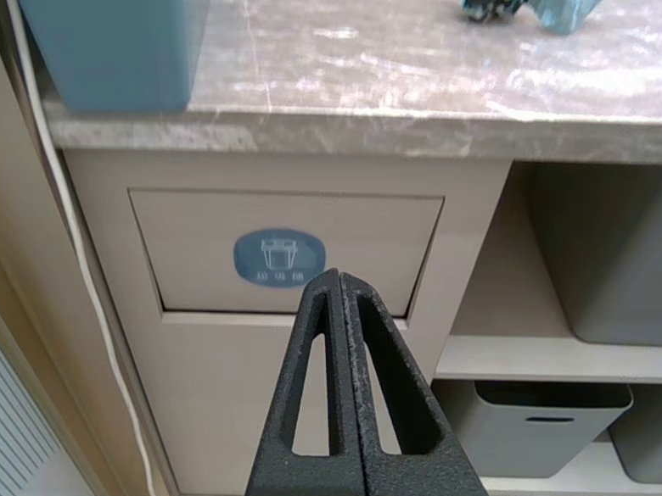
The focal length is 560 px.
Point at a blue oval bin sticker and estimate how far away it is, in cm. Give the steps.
Position in the image: (277, 253)
Opposite edges: (233, 257), (325, 257)
Span in the image = 325 - 233 = 92 px
Physical span ≈ 9.9 cm
Distance = focal length * physical span / span in the image = 560 * 9.9 / 92 = 60.3 cm
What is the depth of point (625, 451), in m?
1.10
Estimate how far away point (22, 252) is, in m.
0.52
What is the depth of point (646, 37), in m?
0.52
